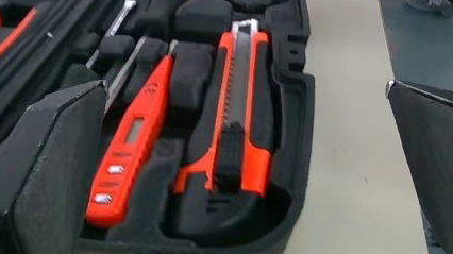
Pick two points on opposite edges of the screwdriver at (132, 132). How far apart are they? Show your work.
Actual size: about 1.8 cm
Edges: (118, 126), (154, 141)
Size in the image = sqrt((154 - 118)^2 + (141 - 126)^2) = 39 px
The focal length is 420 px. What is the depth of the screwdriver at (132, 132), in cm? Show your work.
Distance from the camera = focal length * actual size / size in the image = 420 * 1.8 / 39 = 19.4 cm
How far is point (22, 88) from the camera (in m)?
0.206
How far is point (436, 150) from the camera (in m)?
0.082
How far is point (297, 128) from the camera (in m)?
0.187
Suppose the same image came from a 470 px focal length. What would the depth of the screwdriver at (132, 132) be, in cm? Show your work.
Distance from the camera = focal length * actual size / size in the image = 470 * 1.8 / 39 = 21.7 cm
